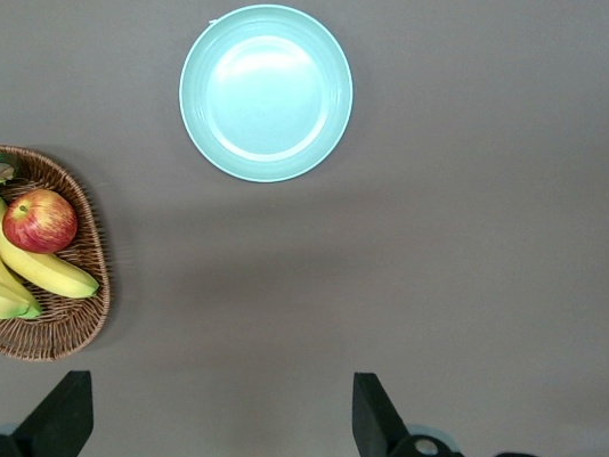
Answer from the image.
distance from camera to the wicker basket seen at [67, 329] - 58.0 cm
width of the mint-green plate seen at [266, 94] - 19.9 cm
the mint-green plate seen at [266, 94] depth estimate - 52.2 cm
